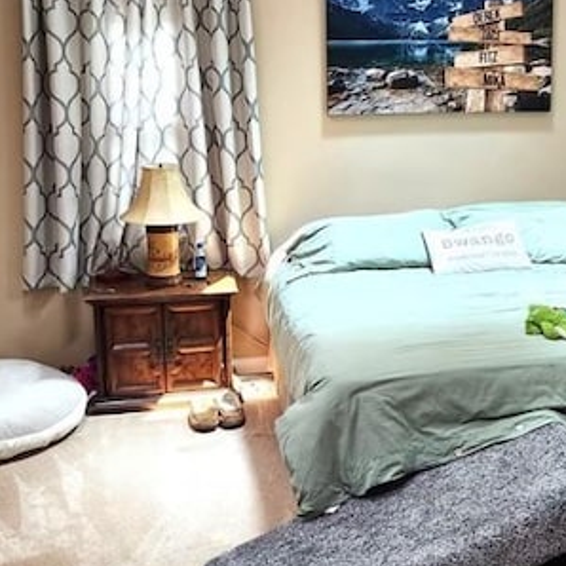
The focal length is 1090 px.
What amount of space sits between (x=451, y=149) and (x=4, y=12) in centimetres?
226

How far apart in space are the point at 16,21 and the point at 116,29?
46 cm

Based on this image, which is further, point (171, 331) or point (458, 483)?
point (171, 331)

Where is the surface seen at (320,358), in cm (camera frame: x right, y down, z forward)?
(13, 26, 383)

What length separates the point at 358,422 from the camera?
140 inches

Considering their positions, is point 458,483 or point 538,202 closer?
point 458,483

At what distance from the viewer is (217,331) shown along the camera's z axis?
514 cm

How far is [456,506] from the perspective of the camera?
3.20 metres

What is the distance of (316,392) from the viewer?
3.65m

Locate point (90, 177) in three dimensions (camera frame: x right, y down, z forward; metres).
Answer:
(-0.90, -0.50, 5.23)

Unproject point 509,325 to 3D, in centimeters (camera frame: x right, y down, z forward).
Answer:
(84, 16, 401)

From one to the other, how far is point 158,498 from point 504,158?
2547mm

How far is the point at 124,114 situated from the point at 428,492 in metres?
2.62

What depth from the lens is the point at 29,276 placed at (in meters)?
5.28

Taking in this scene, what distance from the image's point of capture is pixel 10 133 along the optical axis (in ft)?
17.3

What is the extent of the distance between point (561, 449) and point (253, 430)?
1872 millimetres

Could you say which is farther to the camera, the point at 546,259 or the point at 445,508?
the point at 546,259

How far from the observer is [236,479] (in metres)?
4.37

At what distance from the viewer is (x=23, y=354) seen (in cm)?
549

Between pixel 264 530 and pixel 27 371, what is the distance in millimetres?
1708

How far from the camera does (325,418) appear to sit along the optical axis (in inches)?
140
